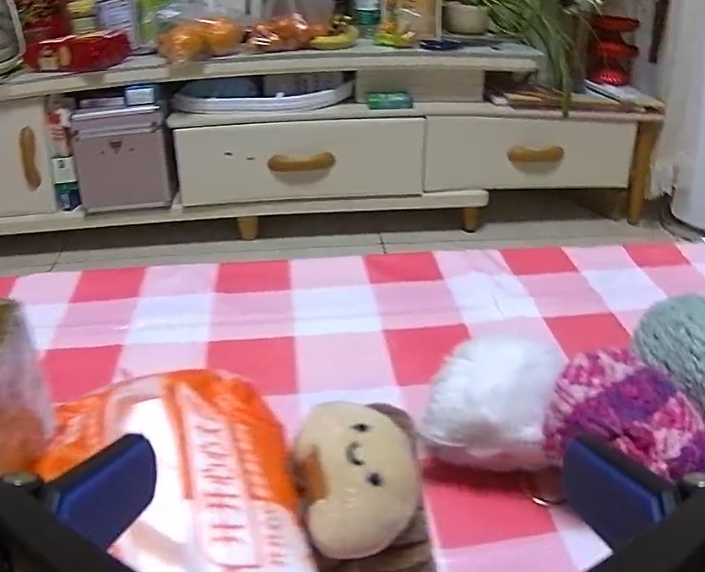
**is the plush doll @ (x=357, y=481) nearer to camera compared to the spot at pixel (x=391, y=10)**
yes

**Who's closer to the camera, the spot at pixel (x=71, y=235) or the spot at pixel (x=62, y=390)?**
the spot at pixel (x=62, y=390)

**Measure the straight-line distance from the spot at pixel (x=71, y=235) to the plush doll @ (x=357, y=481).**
1.39 m

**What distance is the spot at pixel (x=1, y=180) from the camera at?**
1.23 m

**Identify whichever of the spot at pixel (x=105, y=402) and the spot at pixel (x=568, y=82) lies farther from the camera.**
the spot at pixel (x=568, y=82)

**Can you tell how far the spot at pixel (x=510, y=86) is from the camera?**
1.32 m

